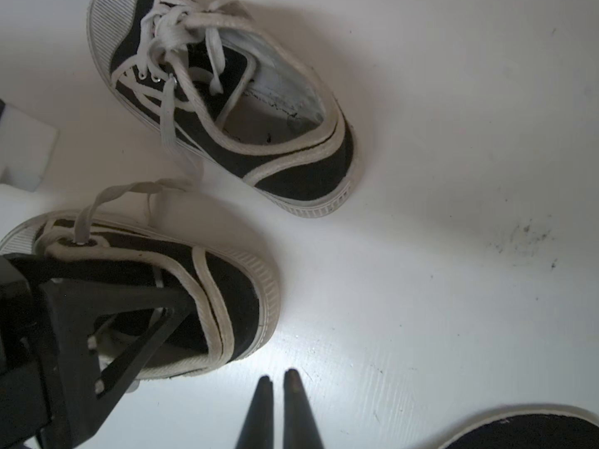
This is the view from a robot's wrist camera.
[request] In the wrist camera, up or down from the end effector centerline, how far is the shoe at 200,73? (Unit: centimetres)
[reply] 9.4 cm up
[request] To get my fingers lined up with the shoe at 200,73, which way and how far do I move sideways? (Unit: centimetres)
[reply] 4.7 cm left
[request] How far is the shoe at 200,73 beyond where the jaws currently end, along the gripper axis? (Unit: centimetres)
[reply] about 14.4 cm
